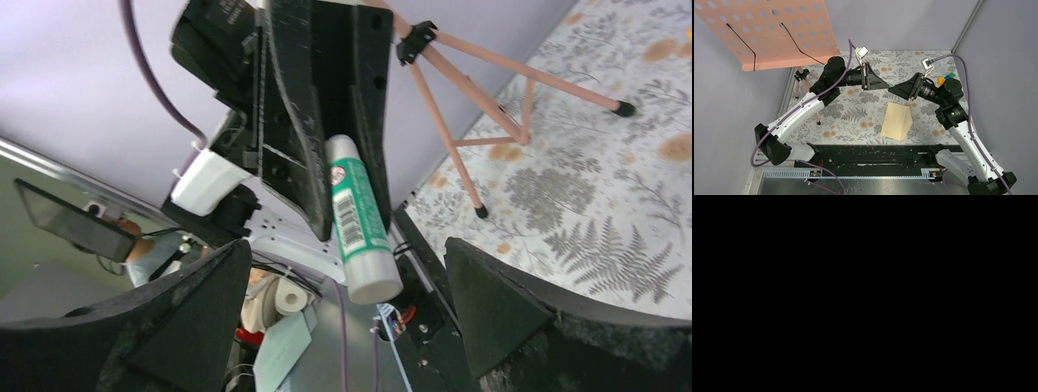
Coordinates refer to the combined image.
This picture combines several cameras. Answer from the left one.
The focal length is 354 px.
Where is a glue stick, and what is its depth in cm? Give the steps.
Pixel: (360, 229)
Opposite edges: (334, 226), (379, 212)
Apparent size = √((379 - 334)² + (226 - 212)²) = 47 px
Physical size ≈ 1.9 cm
Depth = focal length × physical size / apparent size = 354 × 1.9 / 47 = 14.3 cm
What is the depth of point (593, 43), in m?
0.619
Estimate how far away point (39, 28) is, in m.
0.627
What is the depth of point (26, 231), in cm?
238.2
